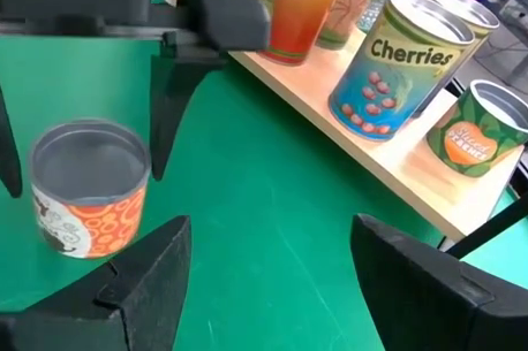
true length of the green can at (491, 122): 8 cm.
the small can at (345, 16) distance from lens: 37 cm.
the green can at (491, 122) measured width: 6 cm.
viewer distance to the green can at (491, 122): 29 cm.
